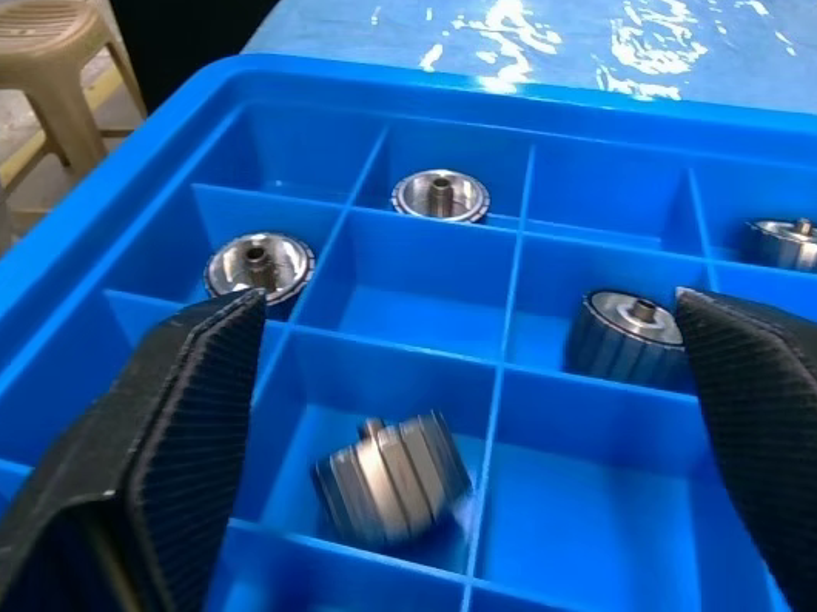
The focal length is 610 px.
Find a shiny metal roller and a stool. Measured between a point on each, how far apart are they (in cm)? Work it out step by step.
Shiny metal roller: pixel (386, 487), depth ≈ 13.4 cm
Stool: pixel (23, 42), depth ≈ 117.6 cm
Gap across the image ≈ 85.4 cm
Depth gap = 117.6 - 13.4 = 104.2 cm
Distance = √(gap across the image² + depth gap²) = √(85.4² + 104.2²) = 134.7 cm
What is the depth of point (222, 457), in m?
0.077
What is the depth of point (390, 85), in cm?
21.6
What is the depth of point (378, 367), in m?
0.159
